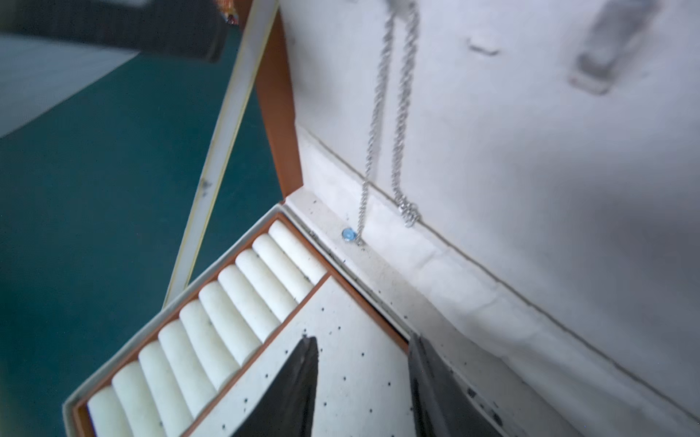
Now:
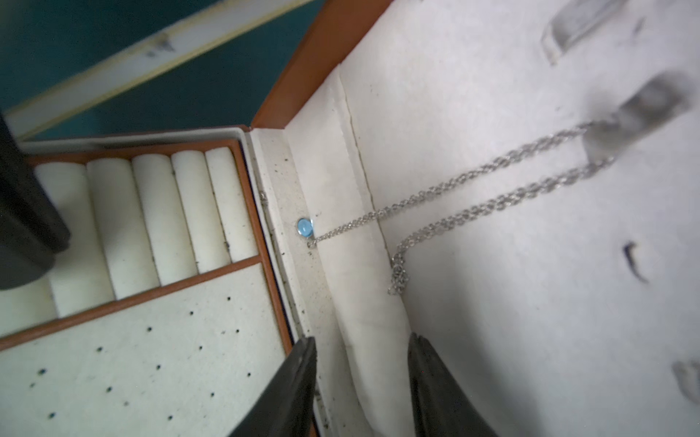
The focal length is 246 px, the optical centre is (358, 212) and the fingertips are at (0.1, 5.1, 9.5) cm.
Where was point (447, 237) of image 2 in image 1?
[406, 153]
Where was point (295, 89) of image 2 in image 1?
[289, 155]
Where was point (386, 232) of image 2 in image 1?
[381, 187]
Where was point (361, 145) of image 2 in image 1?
[334, 150]
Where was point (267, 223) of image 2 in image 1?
[323, 248]
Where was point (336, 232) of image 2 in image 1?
[362, 218]
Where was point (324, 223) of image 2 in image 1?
[353, 219]
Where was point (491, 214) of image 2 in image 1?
[408, 113]
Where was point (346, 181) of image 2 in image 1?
[342, 178]
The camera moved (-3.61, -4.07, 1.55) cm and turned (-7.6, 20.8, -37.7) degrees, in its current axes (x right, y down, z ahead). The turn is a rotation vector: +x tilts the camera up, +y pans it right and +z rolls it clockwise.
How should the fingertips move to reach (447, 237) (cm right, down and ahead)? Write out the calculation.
Match in image 1: (406, 153)
Lens distortion: small
Corrected for the turn = (406, 153) rotated by (7.6, -20.8, 37.7) degrees = (359, 136)
Parallax in y = 136 − 237 = -101 px
Pixels from centre = 136 − 212 = -76 px
Depth = (focal length × move down − pixels from centre × move ahead) ÷ parallax = (246 × (-4.07) − (-76) × 1.55) ÷ (-101) = (-1001.22 − (-117.8)) ÷ (-101) = -883.42 ÷ (-101) = 8.7 cm
Right of the camera = (x − centre x) × depth ÷ focal length = (447 − 358) × 8.7 ÷ 246 = 3.1 cm
Down from the camera = (y − centre y) × depth ÷ focal length = (237 − 212) × 8.7 ÷ 246 = 0.9 cm
From the fingertips = (right, down, depth) − fingertips = (3.1, 0.9, 8.7) − (0.1, 5.1, 9.5) = (3.0, -4.2, -0.8) cm
Between the fingers? no
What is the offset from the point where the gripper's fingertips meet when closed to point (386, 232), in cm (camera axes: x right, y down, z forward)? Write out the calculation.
Match in image 1: (381, 187)
Lens distortion: small
Corrected for the turn = (381, 187) rotated by (7.6, -20.8, 37.7) degrees = (318, 146)
Parallax in y = 146 − 232 = -86 px
Pixels from centre = 146 − 212 = -66 px
Depth = (focal length × move down − pixels from centre × move ahead) ÷ parallax = (246 × (-4.07) − (-66) × 1.55) ÷ (-86) = (-1001.22 − (-102.3)) ÷ (-86) = -898.92 ÷ (-86) = 10.5 cm
Right of the camera = (x − centre x) × depth ÷ focal length = (386 − 358) × 10.5 ÷ 246 = 1.2 cm
Down from the camera = (y − centre y) × depth ÷ focal length = (232 − 212) × 10.5 ÷ 246 = 0.9 cm
From the fingertips = (right, down, depth) − fingertips = (1.2, 0.9, 10.5) − (0.1, 5.1, 9.5) = (1.1, -4.2, 1.0) cm
Between the fingers? no
